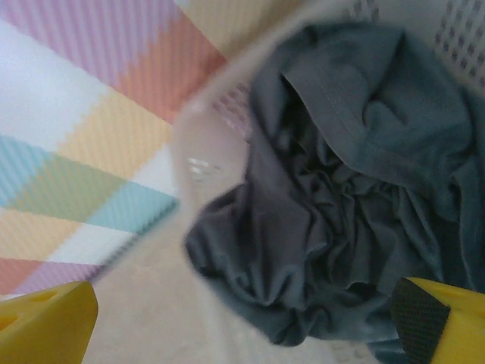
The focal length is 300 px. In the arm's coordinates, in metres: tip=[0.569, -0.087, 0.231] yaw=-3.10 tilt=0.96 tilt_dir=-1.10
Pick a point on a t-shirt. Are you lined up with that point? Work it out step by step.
T-shirt: at (333, 197)
Where the gripper would land if lowered vertically: (350, 296)
Gap right in the picture ≈ 0.002 m
Gap up in the picture ≈ 0.068 m
Picture right, in the arm's axes = (cos(yaw), sin(yaw)) = (cos(-3.10), sin(-3.10)) = (-0.999, -0.042)
Picture up, in the arm's axes = (-sin(yaw), cos(yaw)) = (0.042, -0.999)
Move = gap right × picture right + gap up × picture up = 0.002 × (-0.999, -0.042) + 0.068 × (0.042, -0.999) = (0.001, -0.068) m
Goal = tip + move = (0.569, -0.087) + (0.001, -0.068) = (0.570, -0.155) m
Length of the move = √(0.001² + (-0.068)²) = 0.068 m
Lined up (within 0.02 m)? 0.068 ≥ 0.02, so no
